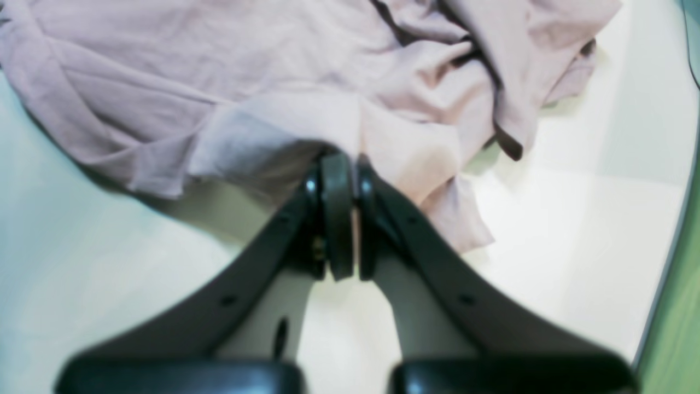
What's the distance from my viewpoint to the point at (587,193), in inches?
It's roughly 9.7 inches from the lens.
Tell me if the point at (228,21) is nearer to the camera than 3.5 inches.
no
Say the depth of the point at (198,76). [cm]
Depth: 18.8 centimeters.
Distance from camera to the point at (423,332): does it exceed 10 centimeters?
no
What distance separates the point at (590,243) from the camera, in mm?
Looks like 243 millimeters.
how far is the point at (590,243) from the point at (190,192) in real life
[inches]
The distance is about 12.0 inches.
